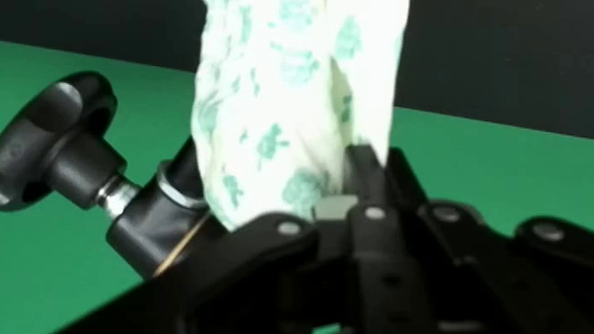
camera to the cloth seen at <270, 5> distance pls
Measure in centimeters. Roughly 16.1 centimeters.
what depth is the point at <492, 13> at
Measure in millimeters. Roughly 438 millimeters.
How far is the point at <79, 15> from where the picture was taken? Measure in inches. Roughly 18.0 inches.
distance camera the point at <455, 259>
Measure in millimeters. Roughly 113 millimeters.
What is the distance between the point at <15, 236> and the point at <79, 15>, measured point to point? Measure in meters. Roughly 0.201 meters.
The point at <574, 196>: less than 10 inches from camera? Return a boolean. False
